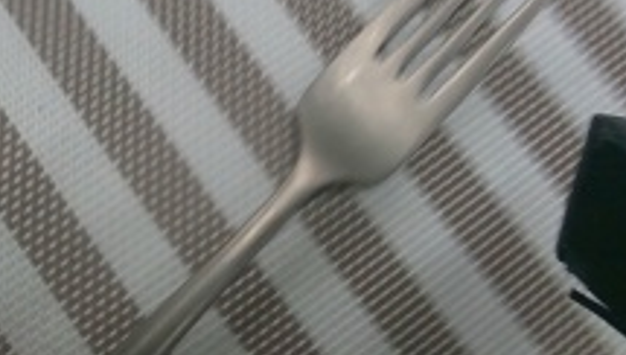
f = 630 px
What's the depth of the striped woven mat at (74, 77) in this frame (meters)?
The z-distance from the camera to the striped woven mat at (74, 77) is 0.119 m.
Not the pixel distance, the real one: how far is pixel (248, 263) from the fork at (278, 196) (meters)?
The distance of pixel (248, 263) from the fork at (278, 196) is about 0.014 m.
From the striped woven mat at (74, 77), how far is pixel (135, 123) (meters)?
distance from the striped woven mat at (74, 77) to pixel (135, 123) is roughly 0.015 m
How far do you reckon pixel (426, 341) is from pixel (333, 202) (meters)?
In the real scene, pixel (426, 341) and pixel (333, 202) are separated by 0.032 m, point to point.
